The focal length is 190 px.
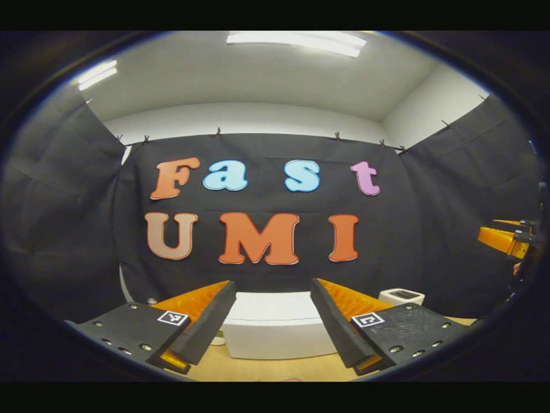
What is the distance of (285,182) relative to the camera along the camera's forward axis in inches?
38.52

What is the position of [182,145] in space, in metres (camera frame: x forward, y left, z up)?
(1.126, 0.657, 0.502)

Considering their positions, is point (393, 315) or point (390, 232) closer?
point (393, 315)

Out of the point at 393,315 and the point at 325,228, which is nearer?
the point at 393,315

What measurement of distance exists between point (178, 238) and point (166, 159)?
2.138 feet

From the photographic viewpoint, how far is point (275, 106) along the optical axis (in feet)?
6.685

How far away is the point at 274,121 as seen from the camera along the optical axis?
1.916m

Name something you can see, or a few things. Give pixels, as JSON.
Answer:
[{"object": "toaster-like box", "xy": [401, 296]}, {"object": "white microwave", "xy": [273, 338]}, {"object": "wooden table", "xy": [256, 370]}]

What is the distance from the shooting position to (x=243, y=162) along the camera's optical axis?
106.4cm

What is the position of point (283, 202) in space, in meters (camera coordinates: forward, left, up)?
(0.920, -0.045, 0.021)

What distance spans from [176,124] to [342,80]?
2056mm

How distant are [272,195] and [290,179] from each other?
145 mm

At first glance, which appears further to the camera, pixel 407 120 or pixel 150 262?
pixel 407 120

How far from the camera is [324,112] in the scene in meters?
2.083

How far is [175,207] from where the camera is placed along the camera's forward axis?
90.5 centimetres

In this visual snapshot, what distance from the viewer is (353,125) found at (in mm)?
2019

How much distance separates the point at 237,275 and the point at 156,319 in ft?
2.563

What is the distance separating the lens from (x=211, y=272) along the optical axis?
0.782 meters
